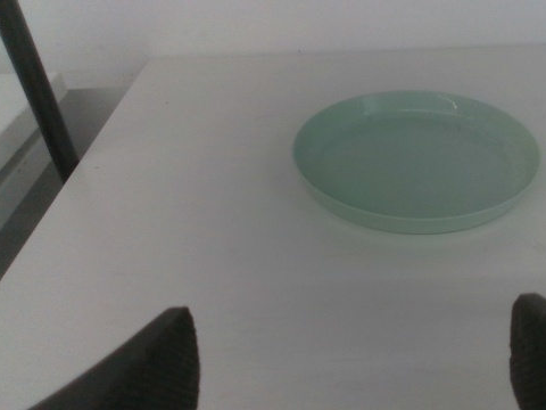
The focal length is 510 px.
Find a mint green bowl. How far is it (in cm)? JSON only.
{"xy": [416, 160], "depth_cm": 41.3}
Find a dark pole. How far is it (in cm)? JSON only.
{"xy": [44, 104], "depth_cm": 39.0}
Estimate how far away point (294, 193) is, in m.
0.387
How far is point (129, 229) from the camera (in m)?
0.358
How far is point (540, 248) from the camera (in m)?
0.329
